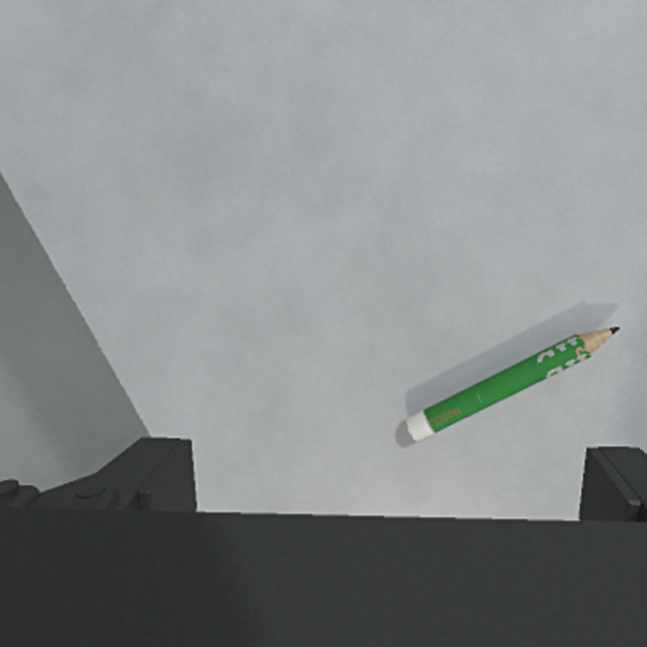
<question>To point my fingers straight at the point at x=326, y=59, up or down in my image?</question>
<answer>up</answer>
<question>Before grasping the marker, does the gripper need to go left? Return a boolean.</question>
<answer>false</answer>
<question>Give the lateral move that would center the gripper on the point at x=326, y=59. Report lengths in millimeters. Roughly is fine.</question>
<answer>left: 27 mm</answer>
